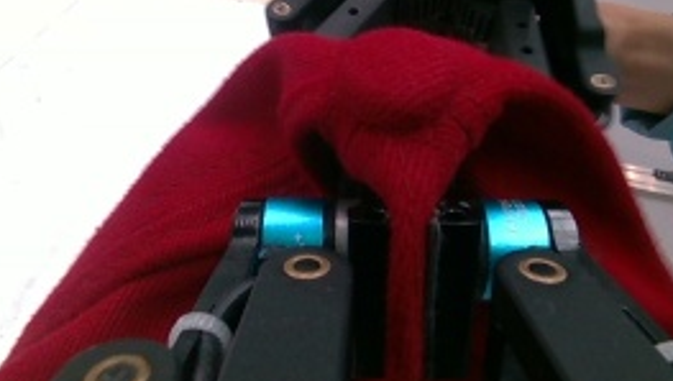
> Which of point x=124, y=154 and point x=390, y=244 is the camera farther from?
Looks like point x=124, y=154.
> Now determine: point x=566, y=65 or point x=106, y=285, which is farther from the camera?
Farther: point x=566, y=65
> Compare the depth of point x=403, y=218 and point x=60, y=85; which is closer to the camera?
Point x=403, y=218 is closest.
